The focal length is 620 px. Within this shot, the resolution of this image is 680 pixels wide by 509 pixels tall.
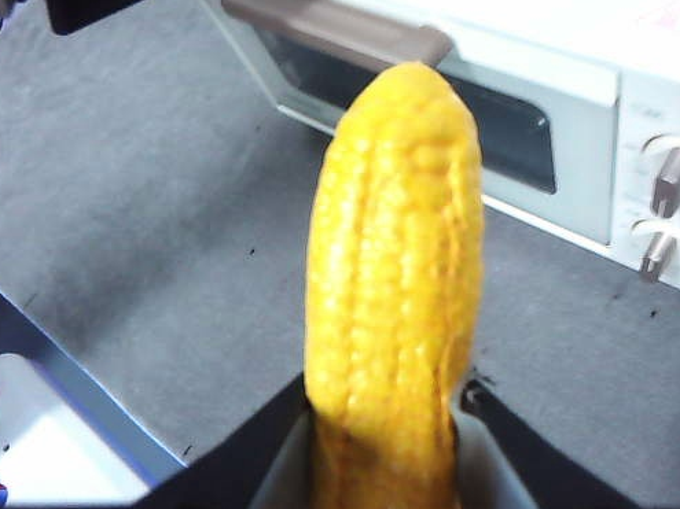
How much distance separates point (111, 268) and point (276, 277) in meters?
0.159

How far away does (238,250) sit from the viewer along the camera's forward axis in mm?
515

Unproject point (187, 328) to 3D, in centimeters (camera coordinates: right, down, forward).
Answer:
(-11.9, 5.9, 49.7)

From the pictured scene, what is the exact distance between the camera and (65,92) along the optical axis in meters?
0.688

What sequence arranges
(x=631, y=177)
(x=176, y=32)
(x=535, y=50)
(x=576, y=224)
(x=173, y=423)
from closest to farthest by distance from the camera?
(x=535, y=50) < (x=631, y=177) < (x=576, y=224) < (x=173, y=423) < (x=176, y=32)

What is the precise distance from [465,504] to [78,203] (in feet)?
1.856

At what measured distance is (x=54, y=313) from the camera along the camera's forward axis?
0.551 meters

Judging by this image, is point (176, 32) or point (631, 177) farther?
point (176, 32)

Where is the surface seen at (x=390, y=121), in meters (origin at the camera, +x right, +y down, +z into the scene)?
(0.009, -0.024, 0.110)

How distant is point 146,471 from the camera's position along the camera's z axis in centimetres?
45.7

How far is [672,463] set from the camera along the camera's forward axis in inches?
13.51

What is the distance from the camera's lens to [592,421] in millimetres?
367

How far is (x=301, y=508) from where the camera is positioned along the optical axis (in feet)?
0.373

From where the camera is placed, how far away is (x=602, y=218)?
34.8cm

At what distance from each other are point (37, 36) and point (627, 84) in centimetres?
71.5

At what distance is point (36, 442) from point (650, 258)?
18.27 inches

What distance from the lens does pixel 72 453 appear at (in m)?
0.486

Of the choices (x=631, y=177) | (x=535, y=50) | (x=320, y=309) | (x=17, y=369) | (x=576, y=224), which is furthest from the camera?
(x=17, y=369)

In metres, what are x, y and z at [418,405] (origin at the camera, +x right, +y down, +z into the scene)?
(0.014, 0.027, 0.110)

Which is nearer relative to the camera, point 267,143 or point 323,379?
point 323,379

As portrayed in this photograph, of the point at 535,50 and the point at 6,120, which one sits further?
the point at 6,120

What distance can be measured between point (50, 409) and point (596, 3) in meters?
0.482

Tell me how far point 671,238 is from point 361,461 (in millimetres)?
258
